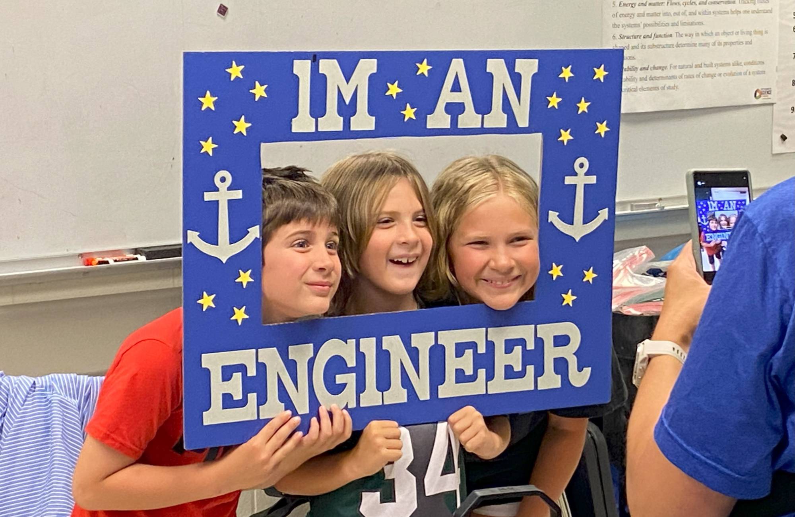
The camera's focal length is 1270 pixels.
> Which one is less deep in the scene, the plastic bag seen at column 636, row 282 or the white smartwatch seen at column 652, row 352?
the white smartwatch
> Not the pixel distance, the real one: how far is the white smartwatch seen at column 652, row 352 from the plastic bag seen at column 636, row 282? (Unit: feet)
4.5 ft
